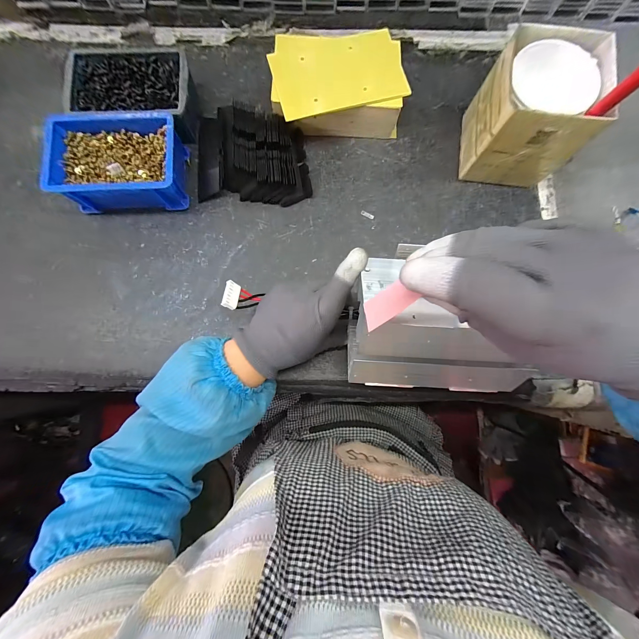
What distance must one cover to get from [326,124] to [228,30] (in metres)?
0.23

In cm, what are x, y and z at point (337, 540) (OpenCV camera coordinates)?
(1.2, 15.3, 19.0)

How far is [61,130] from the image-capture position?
33.2 centimetres

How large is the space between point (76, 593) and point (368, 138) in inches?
20.83

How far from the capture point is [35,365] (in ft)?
1.09

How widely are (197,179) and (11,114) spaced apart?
27.4cm

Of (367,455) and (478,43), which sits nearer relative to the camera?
(367,455)

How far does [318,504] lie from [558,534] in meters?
0.78

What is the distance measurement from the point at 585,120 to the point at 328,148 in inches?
11.22

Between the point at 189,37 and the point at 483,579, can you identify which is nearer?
the point at 483,579

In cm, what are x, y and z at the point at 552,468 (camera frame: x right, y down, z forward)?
(54.8, 35.1, 64.5)

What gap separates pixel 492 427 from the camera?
0.68 metres

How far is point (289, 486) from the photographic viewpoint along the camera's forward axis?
21.9 cm

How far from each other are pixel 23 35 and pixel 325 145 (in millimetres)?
474

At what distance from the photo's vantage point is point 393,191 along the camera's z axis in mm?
382

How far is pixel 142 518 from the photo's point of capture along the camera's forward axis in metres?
0.22

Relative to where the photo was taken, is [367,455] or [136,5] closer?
[367,455]

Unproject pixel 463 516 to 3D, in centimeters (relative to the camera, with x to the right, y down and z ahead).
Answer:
(11.2, 15.3, 21.4)

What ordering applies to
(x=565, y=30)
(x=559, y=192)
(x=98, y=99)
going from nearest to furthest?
(x=565, y=30) → (x=98, y=99) → (x=559, y=192)

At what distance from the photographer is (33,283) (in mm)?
346

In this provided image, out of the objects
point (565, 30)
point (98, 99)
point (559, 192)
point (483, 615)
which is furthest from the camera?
point (559, 192)

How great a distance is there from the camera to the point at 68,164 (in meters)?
0.33

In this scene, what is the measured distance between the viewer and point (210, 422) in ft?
0.81
